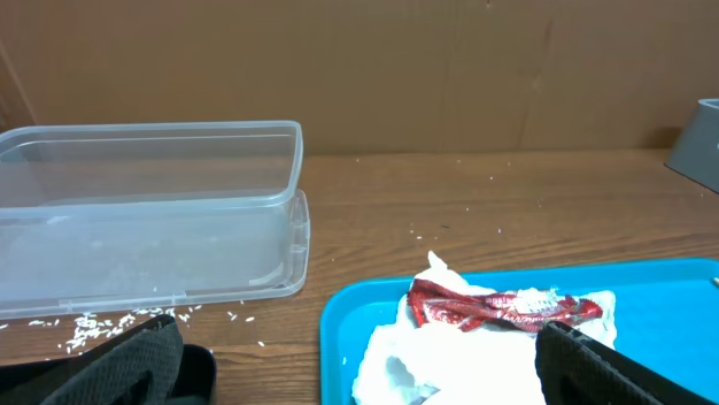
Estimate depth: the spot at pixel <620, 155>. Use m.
0.633 m.
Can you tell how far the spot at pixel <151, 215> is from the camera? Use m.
0.285 m.
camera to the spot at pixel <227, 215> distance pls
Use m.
0.292 m.
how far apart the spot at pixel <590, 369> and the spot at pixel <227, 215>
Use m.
0.266 m.
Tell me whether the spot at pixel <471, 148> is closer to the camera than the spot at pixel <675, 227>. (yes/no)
No.
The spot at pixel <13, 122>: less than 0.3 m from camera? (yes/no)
No.
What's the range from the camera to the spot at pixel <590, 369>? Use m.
0.074 m.
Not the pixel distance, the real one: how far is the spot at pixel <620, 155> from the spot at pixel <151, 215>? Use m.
0.707 m.
